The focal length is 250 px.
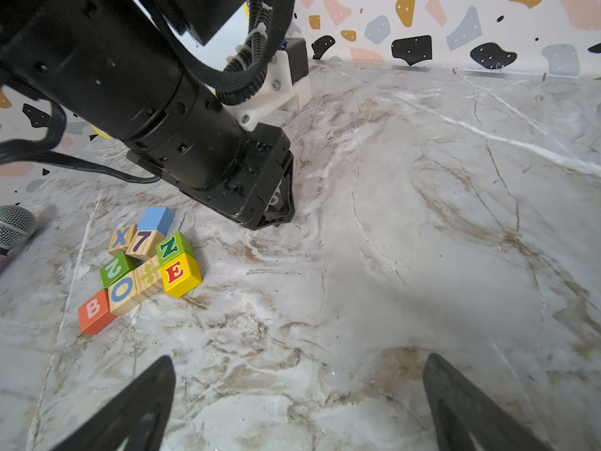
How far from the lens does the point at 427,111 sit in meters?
0.294

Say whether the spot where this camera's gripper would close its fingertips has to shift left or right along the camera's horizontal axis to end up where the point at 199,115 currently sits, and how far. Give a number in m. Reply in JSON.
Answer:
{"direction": "left", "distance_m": 0.057}

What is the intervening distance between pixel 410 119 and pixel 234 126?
0.221 metres

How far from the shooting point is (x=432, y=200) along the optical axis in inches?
9.23

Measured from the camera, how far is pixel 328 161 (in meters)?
0.293

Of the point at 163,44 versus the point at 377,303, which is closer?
the point at 163,44

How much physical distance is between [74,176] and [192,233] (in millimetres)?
299

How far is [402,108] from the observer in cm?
30.6

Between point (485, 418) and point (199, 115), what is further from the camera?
point (199, 115)

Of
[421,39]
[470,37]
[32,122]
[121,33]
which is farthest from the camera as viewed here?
[32,122]

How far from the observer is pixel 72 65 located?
0.321ft

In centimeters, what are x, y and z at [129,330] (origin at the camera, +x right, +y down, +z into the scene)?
(-16.5, 9.5, 24.4)

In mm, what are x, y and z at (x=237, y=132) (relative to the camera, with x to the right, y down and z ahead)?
(-42, -58, 168)

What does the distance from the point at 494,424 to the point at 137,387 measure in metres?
0.099

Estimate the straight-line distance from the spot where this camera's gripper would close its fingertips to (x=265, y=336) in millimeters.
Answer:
123

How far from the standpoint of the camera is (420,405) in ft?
0.535

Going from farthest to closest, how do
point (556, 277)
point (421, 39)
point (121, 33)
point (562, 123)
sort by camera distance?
point (421, 39) → point (562, 123) → point (556, 277) → point (121, 33)

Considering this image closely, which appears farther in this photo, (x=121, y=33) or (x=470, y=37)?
(x=470, y=37)

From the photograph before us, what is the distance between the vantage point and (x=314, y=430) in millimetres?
170

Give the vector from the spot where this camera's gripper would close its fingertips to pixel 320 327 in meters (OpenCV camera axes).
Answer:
(0.015, 0.026, 0.107)

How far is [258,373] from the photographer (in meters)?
0.196

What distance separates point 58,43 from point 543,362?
11.39 inches

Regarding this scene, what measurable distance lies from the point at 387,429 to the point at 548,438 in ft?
0.284

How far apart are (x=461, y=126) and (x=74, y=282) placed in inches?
18.39

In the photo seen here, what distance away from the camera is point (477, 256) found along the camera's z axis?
0.657 ft

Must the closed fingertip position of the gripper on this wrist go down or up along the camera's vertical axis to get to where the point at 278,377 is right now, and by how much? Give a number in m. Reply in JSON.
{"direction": "down", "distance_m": 0.057}

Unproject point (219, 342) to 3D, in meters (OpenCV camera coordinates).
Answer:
(-0.069, 0.093, 0.216)
